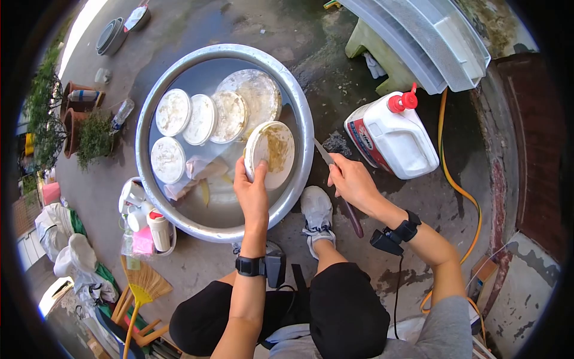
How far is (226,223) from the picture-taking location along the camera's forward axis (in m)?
0.59

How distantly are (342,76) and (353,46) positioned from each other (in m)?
0.12

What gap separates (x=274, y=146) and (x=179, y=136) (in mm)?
316

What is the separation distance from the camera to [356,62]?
18.75 inches

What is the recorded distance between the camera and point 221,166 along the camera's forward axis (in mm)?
554

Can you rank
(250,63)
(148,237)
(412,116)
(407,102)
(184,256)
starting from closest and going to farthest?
(407,102)
(412,116)
(250,63)
(148,237)
(184,256)

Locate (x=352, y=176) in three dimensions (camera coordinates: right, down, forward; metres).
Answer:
(0.105, -0.016, 0.304)

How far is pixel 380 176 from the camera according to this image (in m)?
0.56

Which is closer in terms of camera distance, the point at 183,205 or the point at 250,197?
the point at 250,197

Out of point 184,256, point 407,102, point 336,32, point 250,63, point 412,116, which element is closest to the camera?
point 407,102

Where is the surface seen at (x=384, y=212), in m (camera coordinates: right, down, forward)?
(0.156, 0.046, 0.278)

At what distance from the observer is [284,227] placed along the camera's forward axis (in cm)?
63.4

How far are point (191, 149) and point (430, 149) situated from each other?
58.9 cm

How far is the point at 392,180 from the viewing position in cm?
56.4

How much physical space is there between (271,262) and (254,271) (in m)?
0.04

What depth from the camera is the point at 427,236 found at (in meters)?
0.25

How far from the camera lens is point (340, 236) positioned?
63.0 cm

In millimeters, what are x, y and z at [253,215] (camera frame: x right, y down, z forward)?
(-67, 52, 309)

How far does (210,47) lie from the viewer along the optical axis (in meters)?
0.35

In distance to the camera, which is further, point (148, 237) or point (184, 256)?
point (184, 256)

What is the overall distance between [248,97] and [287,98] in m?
0.10

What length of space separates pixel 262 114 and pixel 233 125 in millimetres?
79

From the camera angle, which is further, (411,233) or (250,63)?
(250,63)
